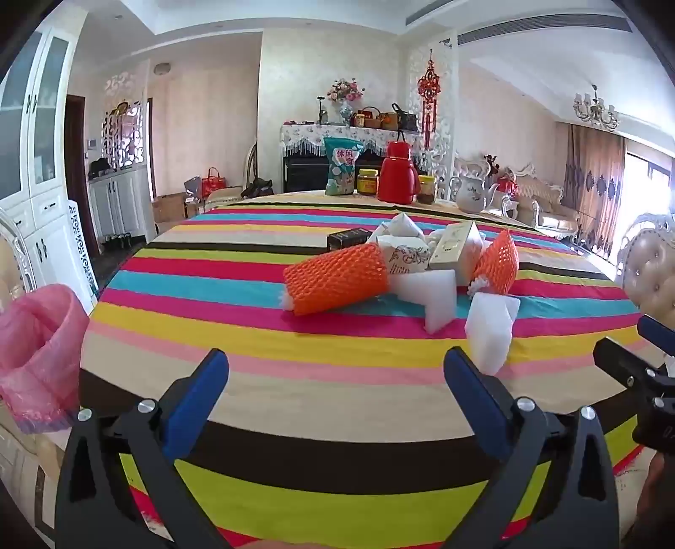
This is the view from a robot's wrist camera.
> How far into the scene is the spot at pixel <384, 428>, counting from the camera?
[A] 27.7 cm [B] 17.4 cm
[B] 17.4 cm
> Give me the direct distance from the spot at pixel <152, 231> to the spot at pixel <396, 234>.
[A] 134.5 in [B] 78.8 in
[A] 134.5 in
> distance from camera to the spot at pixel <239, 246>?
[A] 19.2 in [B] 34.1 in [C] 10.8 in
[A] 19.2 in
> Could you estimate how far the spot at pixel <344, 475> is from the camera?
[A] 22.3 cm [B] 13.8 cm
[B] 13.8 cm
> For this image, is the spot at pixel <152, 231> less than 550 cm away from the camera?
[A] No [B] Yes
[B] Yes
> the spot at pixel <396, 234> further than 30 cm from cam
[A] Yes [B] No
[A] Yes
